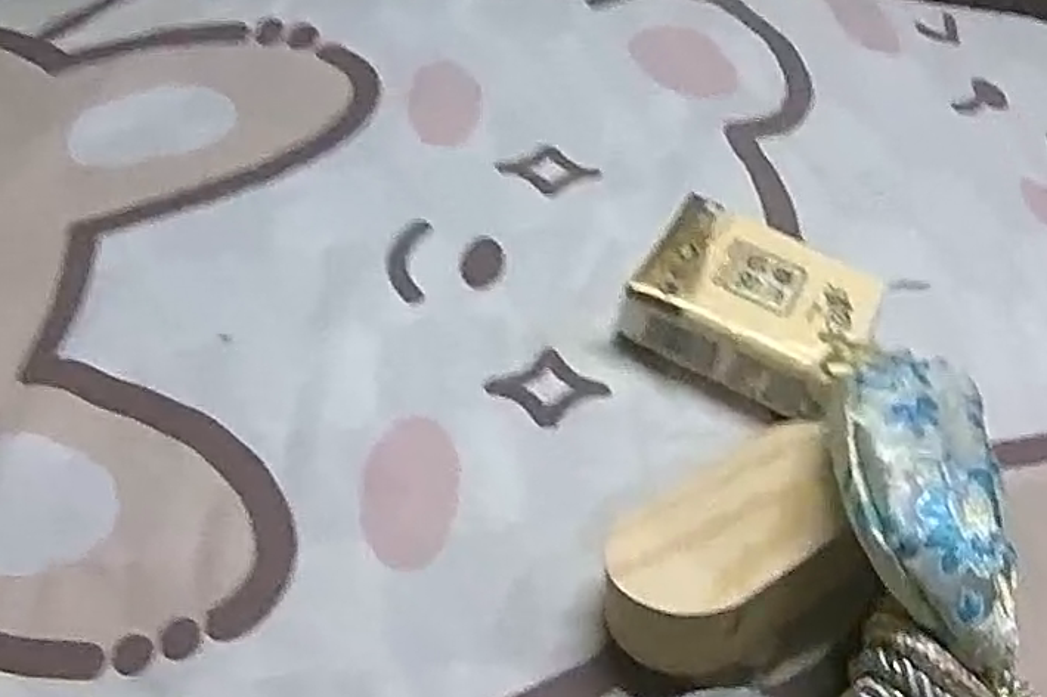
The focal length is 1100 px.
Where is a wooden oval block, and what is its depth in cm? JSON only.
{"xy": [728, 557], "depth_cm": 27.7}
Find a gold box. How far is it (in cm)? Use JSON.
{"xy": [750, 306], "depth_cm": 33.4}
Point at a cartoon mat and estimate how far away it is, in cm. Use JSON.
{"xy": [211, 424], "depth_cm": 32.8}
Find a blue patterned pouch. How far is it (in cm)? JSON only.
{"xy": [928, 513], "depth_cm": 24.9}
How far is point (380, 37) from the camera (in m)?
0.436
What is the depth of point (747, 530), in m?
0.283
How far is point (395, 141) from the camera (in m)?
0.403
